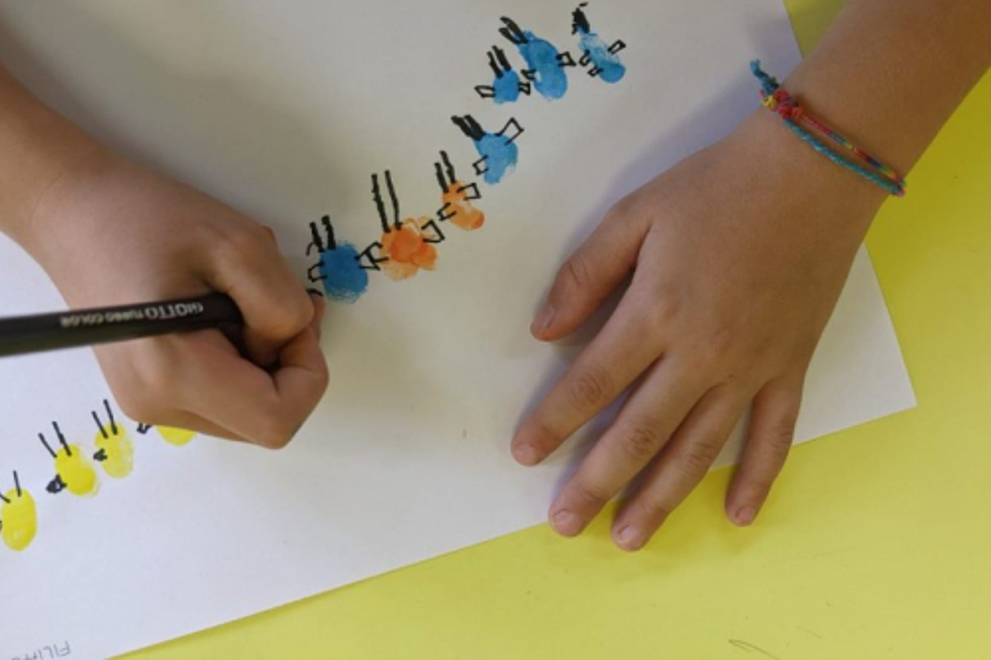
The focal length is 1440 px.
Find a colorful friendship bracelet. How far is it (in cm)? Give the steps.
Location: (807, 120)
Edge pixels: (749, 68), (900, 195)
Size in the image = sqrt((900 - 749)**2 + (195 - 68)**2) = 197 px
Real size ~ 6.2 cm
Depth = focal length * real size / size in the image = 1440 * 6.2 / 197 = 45.3 cm
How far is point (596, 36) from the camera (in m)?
0.467
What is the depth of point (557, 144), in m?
0.463
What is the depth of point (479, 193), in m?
0.457
